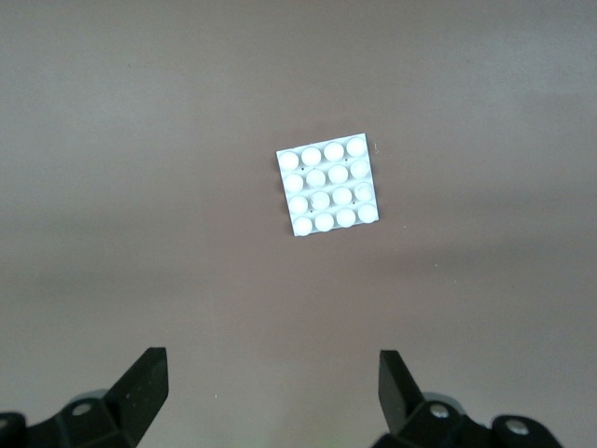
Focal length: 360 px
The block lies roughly 0.380 m from the fingertips.
